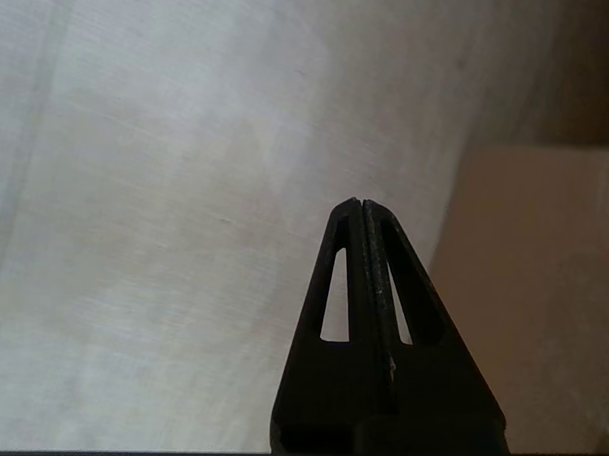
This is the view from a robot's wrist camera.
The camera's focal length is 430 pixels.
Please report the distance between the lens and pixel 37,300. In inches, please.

Roughly 8.2 inches from the viewpoint.

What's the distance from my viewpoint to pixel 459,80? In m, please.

I'd estimate 0.205 metres.

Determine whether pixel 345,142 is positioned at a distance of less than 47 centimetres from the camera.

yes

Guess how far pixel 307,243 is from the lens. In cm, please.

Roughly 21.3 centimetres from the viewpoint.

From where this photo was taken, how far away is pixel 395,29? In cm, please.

19.9 centimetres, roughly.

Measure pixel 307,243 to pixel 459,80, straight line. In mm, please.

They're about 110 millimetres apart.

